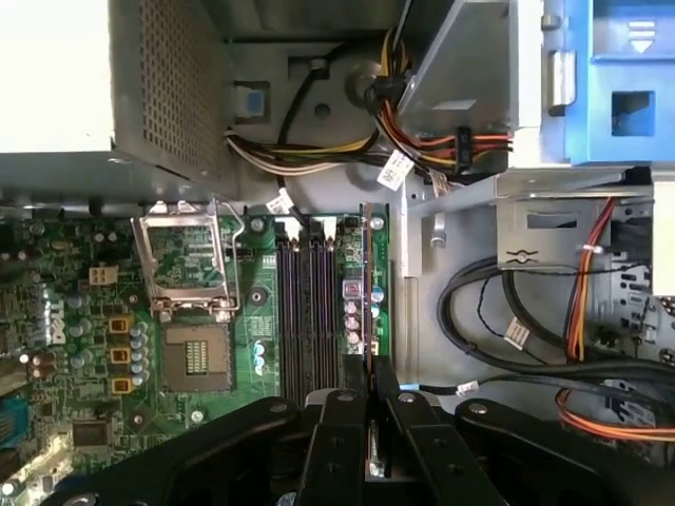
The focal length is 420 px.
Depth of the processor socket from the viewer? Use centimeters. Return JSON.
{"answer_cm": 25.3}
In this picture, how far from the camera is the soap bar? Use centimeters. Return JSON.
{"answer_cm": null}
